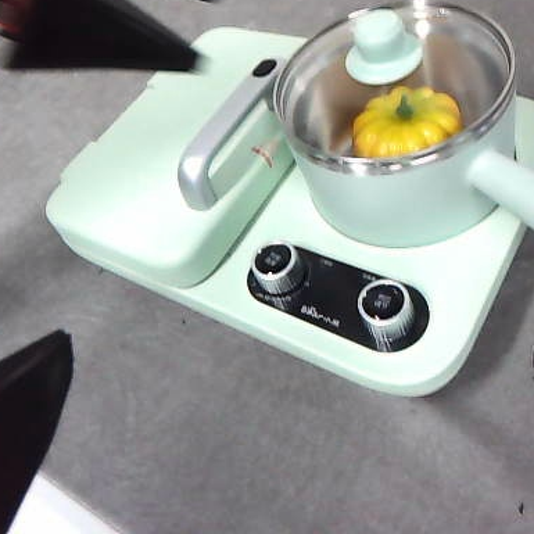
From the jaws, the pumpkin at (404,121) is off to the right as seen in the photo.
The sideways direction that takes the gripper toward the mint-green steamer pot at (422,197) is right.
